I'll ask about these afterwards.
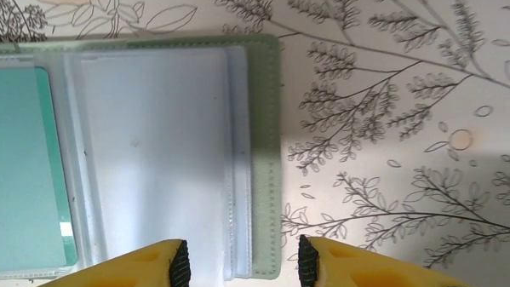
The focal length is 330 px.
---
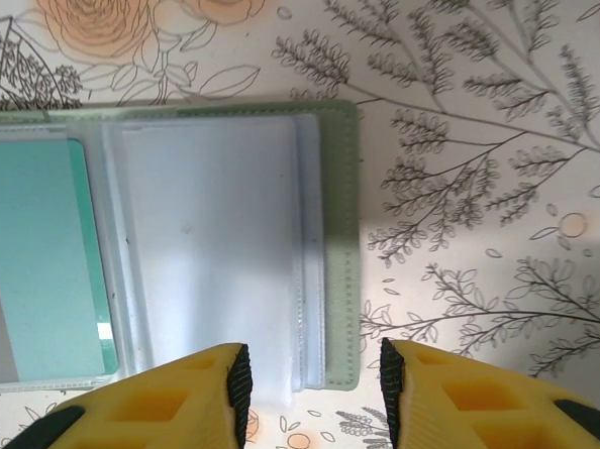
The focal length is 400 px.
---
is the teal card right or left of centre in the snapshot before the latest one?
left
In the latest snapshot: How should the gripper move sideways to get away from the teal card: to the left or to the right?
right
